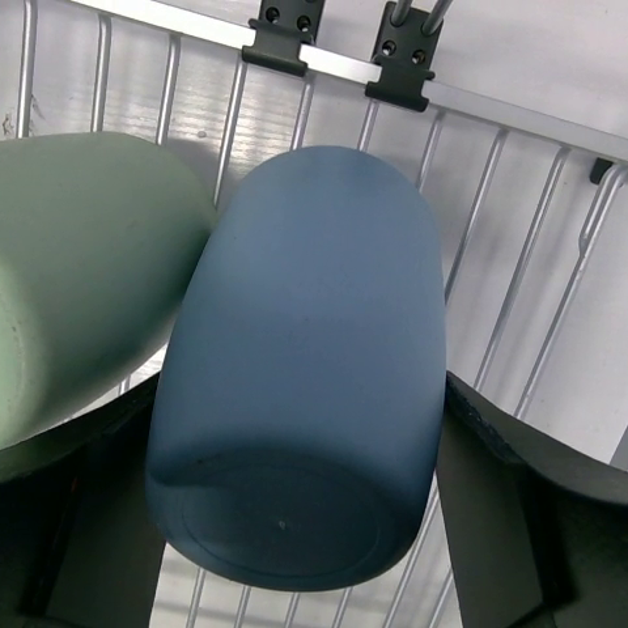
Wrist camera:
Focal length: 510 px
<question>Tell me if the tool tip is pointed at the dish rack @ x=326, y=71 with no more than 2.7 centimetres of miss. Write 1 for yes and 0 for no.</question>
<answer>0</answer>
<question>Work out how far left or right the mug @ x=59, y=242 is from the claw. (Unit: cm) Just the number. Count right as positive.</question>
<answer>-4.8</answer>
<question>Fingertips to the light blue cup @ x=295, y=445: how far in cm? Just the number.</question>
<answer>6.2</answer>
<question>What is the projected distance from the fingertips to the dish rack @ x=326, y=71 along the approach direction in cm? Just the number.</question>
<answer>7.1</answer>
